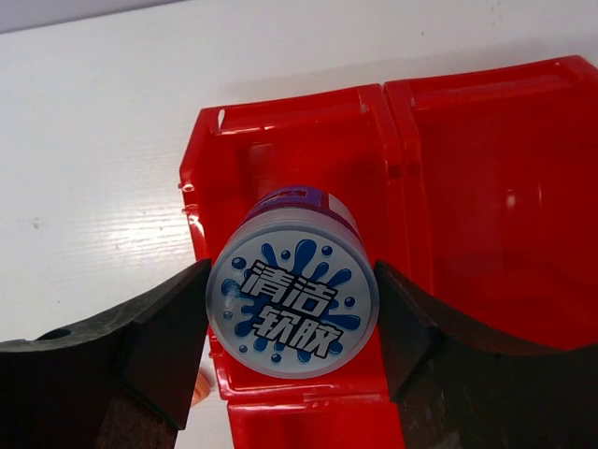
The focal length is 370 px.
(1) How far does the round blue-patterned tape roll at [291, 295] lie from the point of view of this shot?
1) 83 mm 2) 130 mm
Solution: 2
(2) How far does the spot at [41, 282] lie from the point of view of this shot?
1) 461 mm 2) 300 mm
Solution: 2
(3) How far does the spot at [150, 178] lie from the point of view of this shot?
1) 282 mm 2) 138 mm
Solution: 1
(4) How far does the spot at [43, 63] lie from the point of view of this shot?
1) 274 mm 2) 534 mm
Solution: 1
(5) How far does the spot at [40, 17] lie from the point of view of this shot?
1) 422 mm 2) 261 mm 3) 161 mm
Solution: 2
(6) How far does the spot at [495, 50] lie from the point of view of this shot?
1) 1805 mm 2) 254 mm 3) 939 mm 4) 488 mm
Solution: 2
